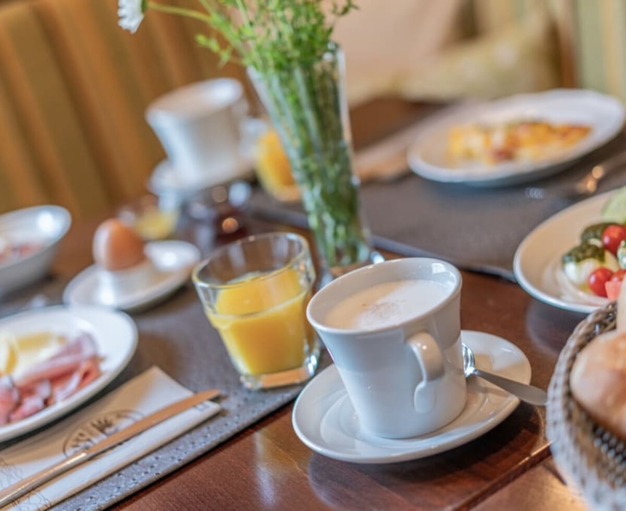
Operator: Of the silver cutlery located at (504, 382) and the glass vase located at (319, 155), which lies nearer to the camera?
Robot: silver cutlery
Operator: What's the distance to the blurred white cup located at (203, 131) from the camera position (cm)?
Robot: 129.4
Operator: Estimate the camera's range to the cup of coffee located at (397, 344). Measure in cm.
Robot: 70.8
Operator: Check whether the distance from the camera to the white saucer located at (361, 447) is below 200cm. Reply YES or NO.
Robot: YES
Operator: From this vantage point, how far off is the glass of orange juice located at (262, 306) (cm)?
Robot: 86.7
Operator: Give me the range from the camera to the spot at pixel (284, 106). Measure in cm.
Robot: 93.0
